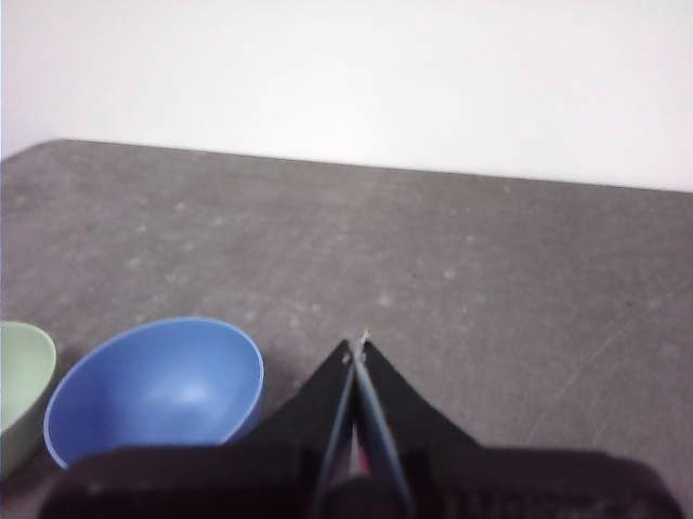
[INFO] viewer distance to the blue bowl near column 157, row 387 (cm): 41.5
[INFO] viewer distance to the green bowl near column 22, row 378 (cm): 43.1
[INFO] point column 470, row 306 observed depth (cm): 52.3
[INFO] distance camera to point column 541, row 333 (cm): 48.6
